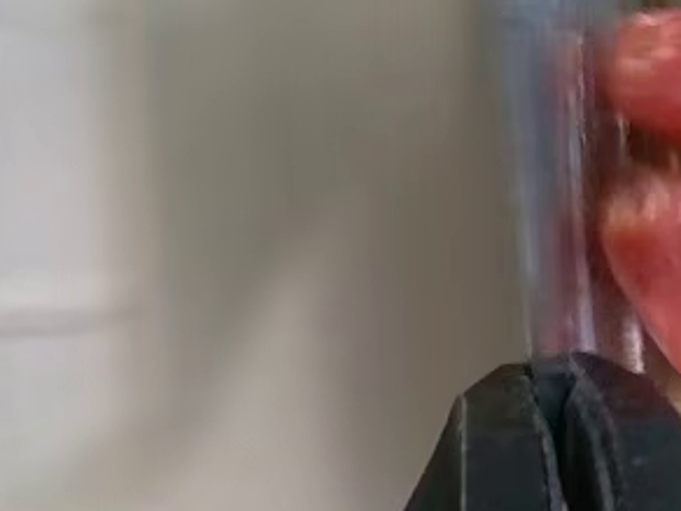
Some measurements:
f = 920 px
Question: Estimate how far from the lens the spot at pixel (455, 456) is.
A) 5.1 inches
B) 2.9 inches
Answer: B

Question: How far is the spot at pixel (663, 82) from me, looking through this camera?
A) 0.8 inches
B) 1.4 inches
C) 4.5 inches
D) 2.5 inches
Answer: C

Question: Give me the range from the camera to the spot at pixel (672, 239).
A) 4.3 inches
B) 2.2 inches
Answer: A

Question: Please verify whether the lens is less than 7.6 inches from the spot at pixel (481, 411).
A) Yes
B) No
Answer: A

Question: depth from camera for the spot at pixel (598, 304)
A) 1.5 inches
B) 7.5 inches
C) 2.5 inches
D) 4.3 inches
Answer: D

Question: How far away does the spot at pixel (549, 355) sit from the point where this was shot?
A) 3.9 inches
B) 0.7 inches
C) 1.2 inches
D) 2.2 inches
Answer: A

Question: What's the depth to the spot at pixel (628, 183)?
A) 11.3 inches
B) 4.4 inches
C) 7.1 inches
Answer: B

